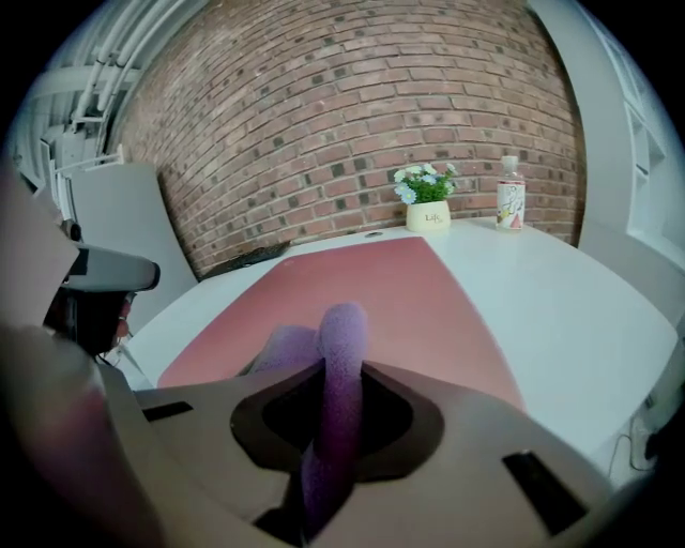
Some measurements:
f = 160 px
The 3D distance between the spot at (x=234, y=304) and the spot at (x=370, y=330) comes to 283 mm.
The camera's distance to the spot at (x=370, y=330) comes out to 160 mm.
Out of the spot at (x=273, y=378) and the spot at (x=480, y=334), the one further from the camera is the spot at (x=480, y=334).
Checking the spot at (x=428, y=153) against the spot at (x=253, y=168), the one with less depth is the spot at (x=428, y=153).
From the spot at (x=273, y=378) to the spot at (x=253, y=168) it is 736 mm.
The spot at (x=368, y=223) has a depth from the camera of 568 mm.
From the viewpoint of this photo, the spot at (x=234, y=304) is 294 mm away.
